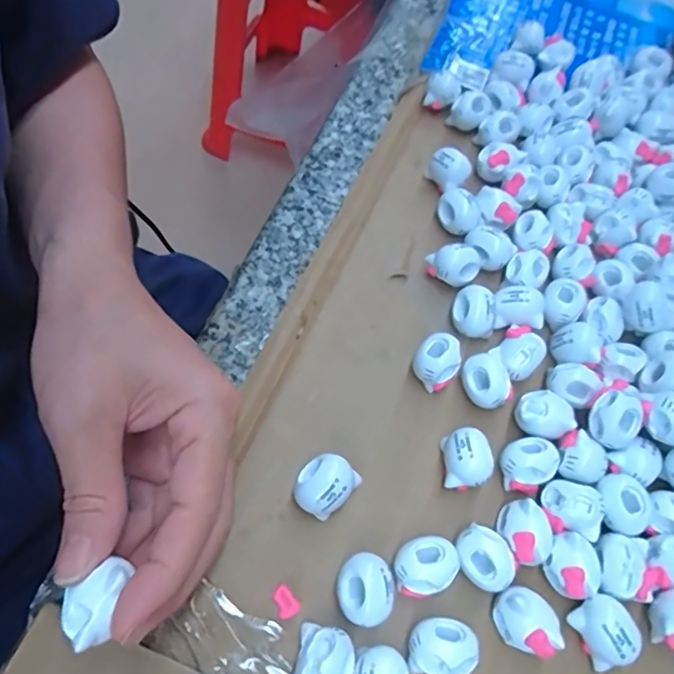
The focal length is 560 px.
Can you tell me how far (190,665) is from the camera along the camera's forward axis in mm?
212

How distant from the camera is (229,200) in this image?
1253mm

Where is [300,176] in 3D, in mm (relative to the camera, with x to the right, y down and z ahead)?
(-21, -95, 329)

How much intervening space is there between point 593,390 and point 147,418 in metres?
0.20

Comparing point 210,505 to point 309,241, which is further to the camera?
point 309,241

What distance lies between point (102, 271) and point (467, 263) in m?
0.17

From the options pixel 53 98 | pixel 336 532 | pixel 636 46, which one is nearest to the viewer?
pixel 336 532

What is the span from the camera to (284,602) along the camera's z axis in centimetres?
22.3

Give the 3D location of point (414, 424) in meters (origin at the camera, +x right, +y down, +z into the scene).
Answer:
(0.037, 0.042, 0.266)

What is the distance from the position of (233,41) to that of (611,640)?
3.462 ft

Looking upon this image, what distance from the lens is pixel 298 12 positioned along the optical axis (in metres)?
1.17

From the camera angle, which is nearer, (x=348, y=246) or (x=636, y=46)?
(x=348, y=246)

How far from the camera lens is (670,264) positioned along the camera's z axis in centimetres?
28.3

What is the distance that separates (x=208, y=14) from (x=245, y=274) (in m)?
1.60

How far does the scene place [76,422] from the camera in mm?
180

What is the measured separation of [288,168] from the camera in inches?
47.07

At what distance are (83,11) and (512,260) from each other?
0.26 meters

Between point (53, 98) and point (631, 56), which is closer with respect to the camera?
point (53, 98)

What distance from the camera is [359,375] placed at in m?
0.27

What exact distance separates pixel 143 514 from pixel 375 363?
0.12 meters

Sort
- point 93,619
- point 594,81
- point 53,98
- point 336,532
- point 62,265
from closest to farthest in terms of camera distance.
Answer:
point 93,619
point 62,265
point 336,532
point 53,98
point 594,81

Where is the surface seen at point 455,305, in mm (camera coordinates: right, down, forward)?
(60, -16, 281)

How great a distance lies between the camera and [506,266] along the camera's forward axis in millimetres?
297
